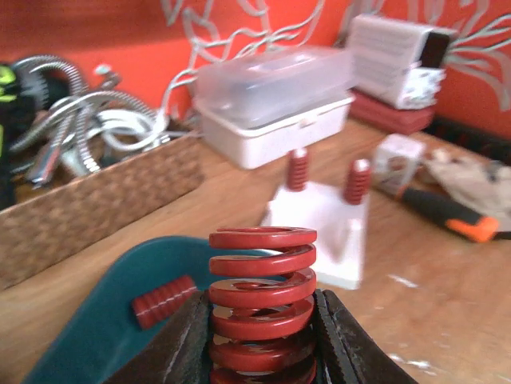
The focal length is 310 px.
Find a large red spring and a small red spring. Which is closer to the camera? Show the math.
Large red spring: at (263, 343), depth ≈ 7.6 cm
Small red spring: at (155, 306), depth ≈ 27.0 cm
Depths: 7.6 < 27.0
Closer: large red spring
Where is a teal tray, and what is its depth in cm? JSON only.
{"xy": [101, 338], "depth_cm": 24.5}
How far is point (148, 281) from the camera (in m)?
0.288
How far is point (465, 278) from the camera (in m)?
0.344
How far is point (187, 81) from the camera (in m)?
0.557
